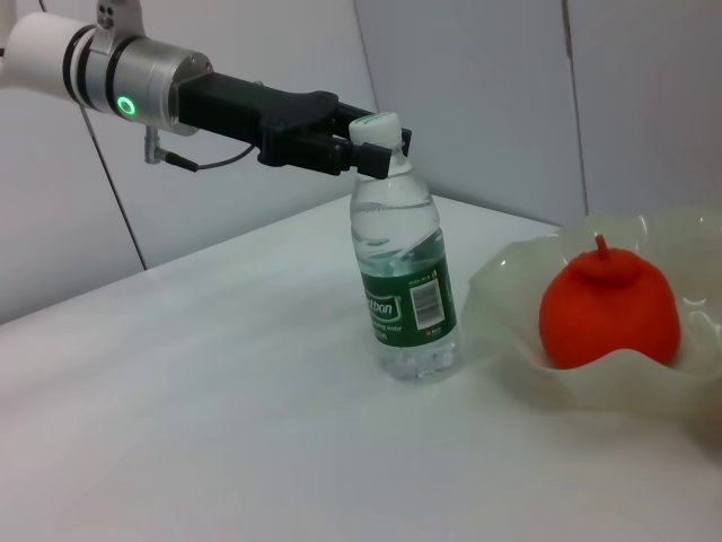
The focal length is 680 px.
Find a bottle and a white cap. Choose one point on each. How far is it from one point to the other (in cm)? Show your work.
Bottle: pixel (397, 236), depth ~ 44.0 cm
White cap: pixel (379, 129), depth ~ 41.8 cm
Difference in the image plane ~ 6.5 cm
Depth difference = 44.0 - 41.8 = 2.2 cm
Straight-line distance = sqrt(difference in the image plane**2 + depth difference**2) = sqrt(6.5**2 + 2.2**2) = 6.9 cm
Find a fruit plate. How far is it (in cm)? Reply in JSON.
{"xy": [680, 242], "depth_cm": 50.0}
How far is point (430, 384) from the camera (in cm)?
47.6
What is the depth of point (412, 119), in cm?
87.4
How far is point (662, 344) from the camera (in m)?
0.42
